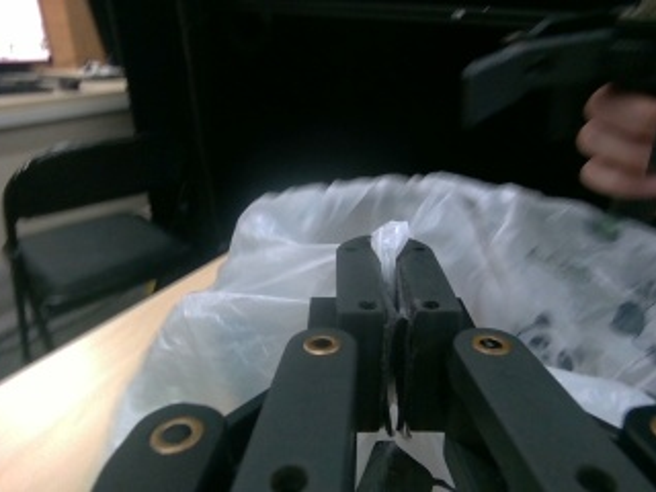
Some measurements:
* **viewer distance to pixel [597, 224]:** 263 millimetres
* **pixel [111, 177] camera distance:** 1010 millimetres
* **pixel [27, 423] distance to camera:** 444 millimetres
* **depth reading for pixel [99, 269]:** 1111 millimetres
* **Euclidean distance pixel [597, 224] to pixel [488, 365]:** 240 millimetres
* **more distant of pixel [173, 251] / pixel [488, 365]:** pixel [173, 251]
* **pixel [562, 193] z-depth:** 1130 millimetres
